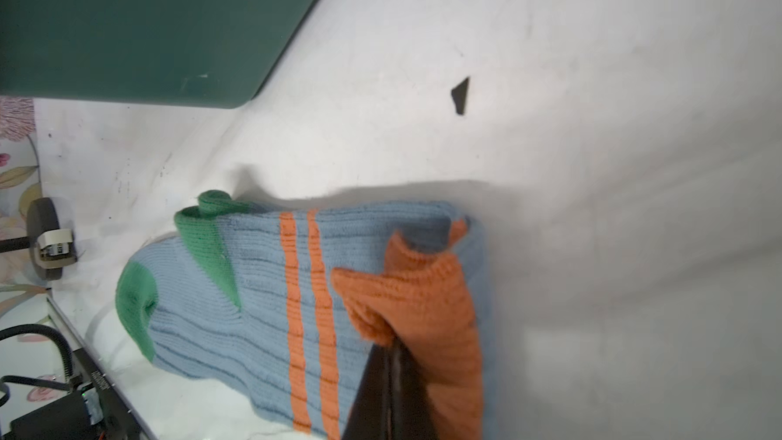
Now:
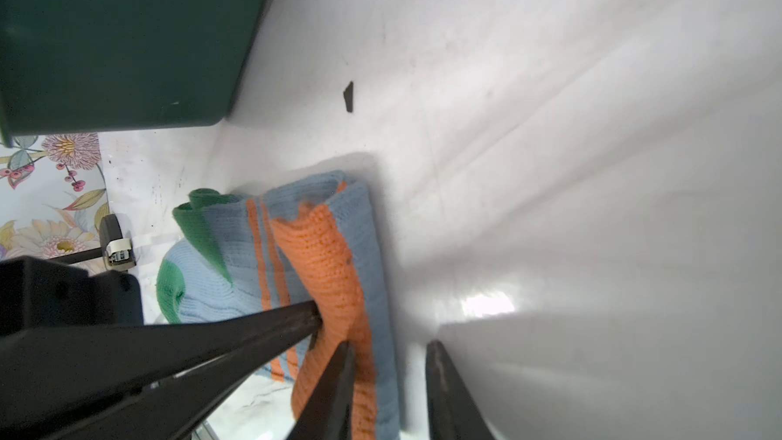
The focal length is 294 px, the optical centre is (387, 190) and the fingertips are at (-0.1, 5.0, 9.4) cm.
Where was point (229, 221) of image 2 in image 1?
[250, 235]
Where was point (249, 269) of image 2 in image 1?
[272, 295]
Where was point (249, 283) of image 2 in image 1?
[271, 311]
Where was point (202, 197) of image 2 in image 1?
[216, 203]
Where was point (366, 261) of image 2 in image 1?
[489, 322]
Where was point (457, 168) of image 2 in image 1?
[629, 200]
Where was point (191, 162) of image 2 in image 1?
[183, 150]
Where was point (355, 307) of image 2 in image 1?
[472, 377]
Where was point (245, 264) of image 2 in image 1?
[266, 289]
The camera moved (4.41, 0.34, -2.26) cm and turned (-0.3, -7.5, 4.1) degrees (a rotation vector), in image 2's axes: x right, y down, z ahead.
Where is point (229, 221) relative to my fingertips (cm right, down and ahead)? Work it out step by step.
Same point in image 1: (250, 235)
Lens distortion: small
With the camera's turn undone = (250, 235) rotated by (0.3, 7.5, -4.1) degrees = (298, 239)
Shift in x = 298 - 229 = 69 px
Pixels from centre = 298 - 387 = -89 px
Depth = (focal length · move right - pixels from centre · move ahead) / shift = (294 · 4.41 - (-89) · (-2.26)) / 69 = (1296.54 - 201.14) / 69 = 1095.4 / 69 = 15.9 cm
Right of the camera = (x - centre x) · depth / focal length = (229 - 387) · 15.9 / 294 = -8.5 cm
Down from the camera = (y - centre y) · depth / focal length = (221 - 190) · 15.9 / 294 = 1.7 cm
Offset = (right, down, depth) - fingertips = (-8.5, 1.7, 15.9) - (-0.1, 5.0, 9.4) = (-8.4, -3.3, 6.5) cm
Would closing now pinch that exact spot? no
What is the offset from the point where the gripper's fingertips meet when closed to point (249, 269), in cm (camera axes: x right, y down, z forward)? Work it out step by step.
Same point in image 1: (272, 295)
Lens distortion: small
With the camera's turn undone = (272, 295) rotated by (0.3, 7.5, -4.1) degrees = (322, 295)
Shift in x = 322 - 249 = 73 px
Pixels from centre = 322 - 387 = -65 px
Depth = (focal length · move right - pixels from centre · move ahead) / shift = (294 · 4.41 - (-65) · (-2.26)) / 73 = (1296.54 - 146.9) / 73 = 1149.64 / 73 = 15.7 cm
Right of the camera ≈ -7.4 cm
Down from the camera ≈ 4.0 cm
Offset = (right, down, depth) - fingertips = (-7.4, 4.0, 15.7) - (-0.1, 5.0, 9.4) = (-7.3, -1.0, 6.3) cm
Would closing now pinch that exact spot? no
